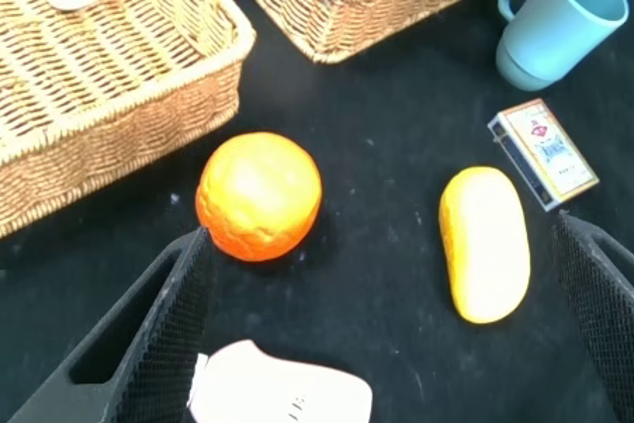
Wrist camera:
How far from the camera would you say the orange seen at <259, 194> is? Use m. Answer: 0.243 m from the camera.
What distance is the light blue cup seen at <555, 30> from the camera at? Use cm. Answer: About 39.2 cm.
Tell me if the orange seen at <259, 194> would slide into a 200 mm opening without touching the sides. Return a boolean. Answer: True
